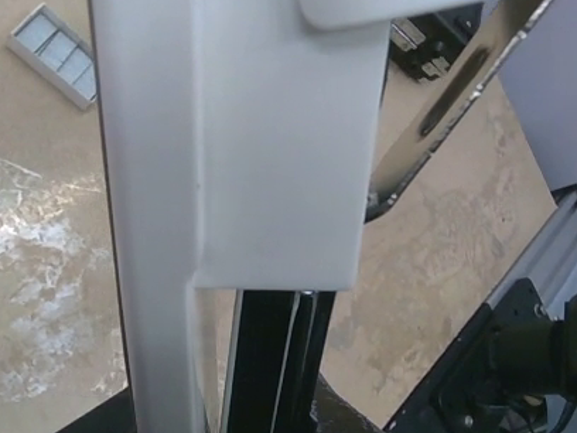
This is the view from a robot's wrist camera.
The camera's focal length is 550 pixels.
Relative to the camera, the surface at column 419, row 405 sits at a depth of 17.1 in.
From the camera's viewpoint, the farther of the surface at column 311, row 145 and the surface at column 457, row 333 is the surface at column 457, row 333.
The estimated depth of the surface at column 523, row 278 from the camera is 22.5 in.
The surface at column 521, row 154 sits 25.3 in from the camera.
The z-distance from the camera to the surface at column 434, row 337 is 18.6 in.
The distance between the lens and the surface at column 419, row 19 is 18.9 in.
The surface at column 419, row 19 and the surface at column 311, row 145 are 18.1 in apart.
